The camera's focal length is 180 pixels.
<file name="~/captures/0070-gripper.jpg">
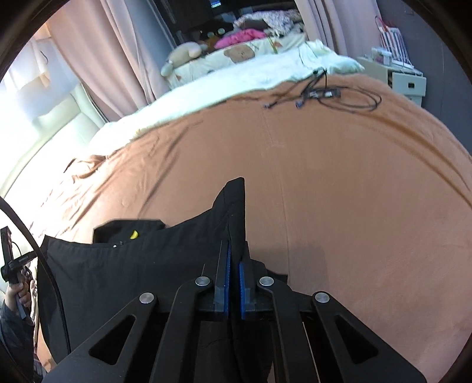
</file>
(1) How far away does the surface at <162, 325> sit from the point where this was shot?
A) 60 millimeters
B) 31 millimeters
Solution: A
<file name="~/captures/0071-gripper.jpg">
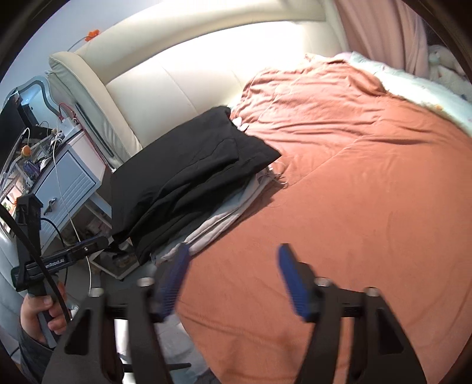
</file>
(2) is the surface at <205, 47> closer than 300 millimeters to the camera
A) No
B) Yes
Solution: A
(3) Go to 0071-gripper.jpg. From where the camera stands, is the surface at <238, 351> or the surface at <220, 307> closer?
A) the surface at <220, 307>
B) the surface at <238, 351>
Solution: B
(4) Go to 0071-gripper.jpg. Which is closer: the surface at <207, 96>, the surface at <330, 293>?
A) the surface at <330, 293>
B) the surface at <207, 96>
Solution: A
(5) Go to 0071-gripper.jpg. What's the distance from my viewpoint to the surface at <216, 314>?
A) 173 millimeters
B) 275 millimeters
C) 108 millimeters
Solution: B
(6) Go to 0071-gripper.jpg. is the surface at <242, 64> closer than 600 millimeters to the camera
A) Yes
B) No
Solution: B
